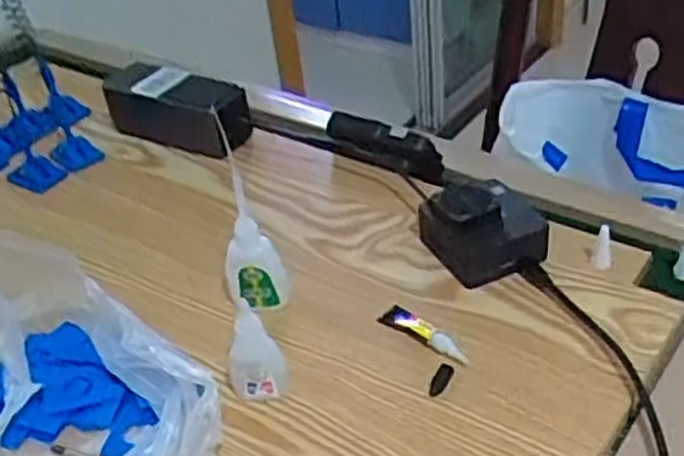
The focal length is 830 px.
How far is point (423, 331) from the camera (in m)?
0.555
